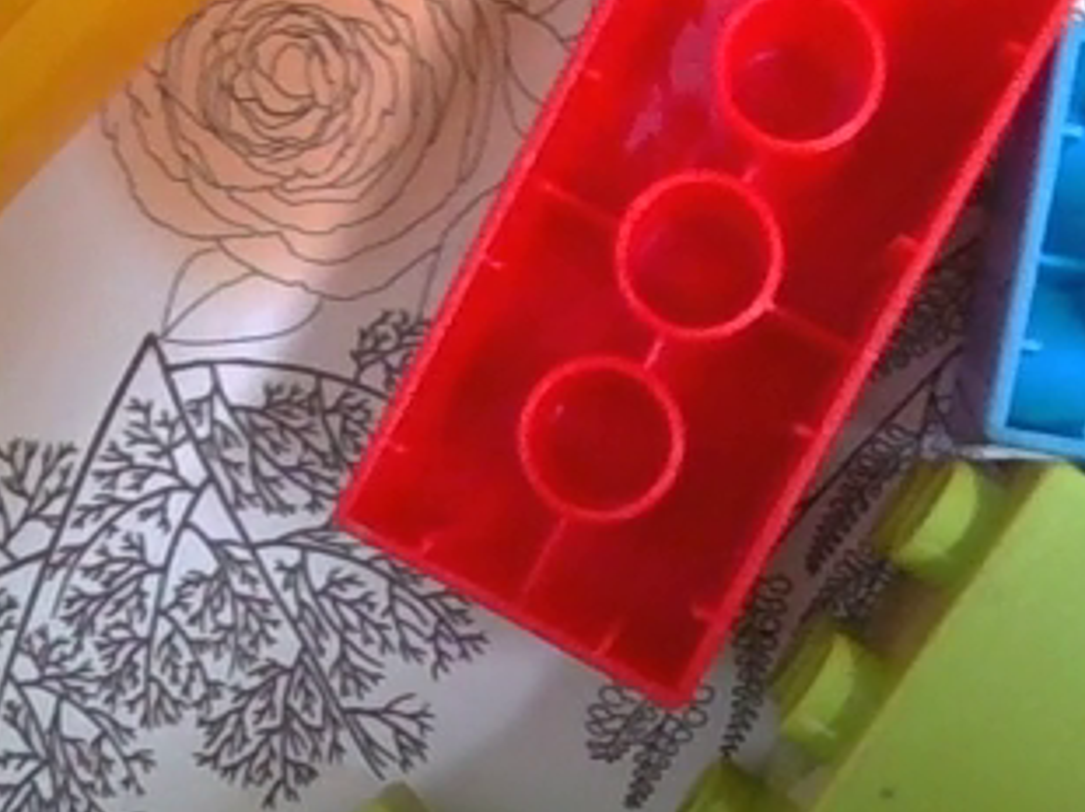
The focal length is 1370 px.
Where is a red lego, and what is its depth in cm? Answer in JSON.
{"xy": [715, 225], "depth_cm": 10.6}
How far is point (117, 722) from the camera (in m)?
0.135
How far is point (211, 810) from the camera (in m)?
0.135
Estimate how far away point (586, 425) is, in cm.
10.8
